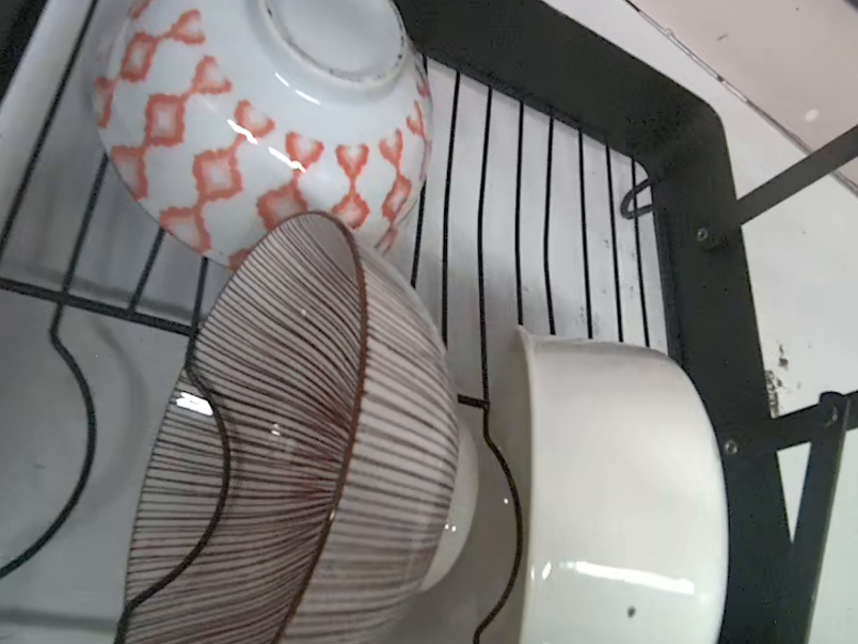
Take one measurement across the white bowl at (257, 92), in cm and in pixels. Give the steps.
True size ~ 10.0 cm
Opposite edges: (95, 116), (425, 83)
Size in pixels = sqrt((425 - 95)**2 + (116 - 83)**2) = 332 px
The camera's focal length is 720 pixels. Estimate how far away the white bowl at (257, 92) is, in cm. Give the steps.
Distance from the camera = focal length * true size / size in pixels = 720 * 10.0 / 332 = 21.7 cm
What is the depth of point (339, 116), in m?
0.21
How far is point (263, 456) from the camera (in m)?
0.21
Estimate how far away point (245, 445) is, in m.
0.22
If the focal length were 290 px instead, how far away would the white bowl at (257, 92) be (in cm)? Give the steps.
Distance from the camera = focal length * true size / size in pixels = 290 * 10.0 / 332 = 8.7 cm
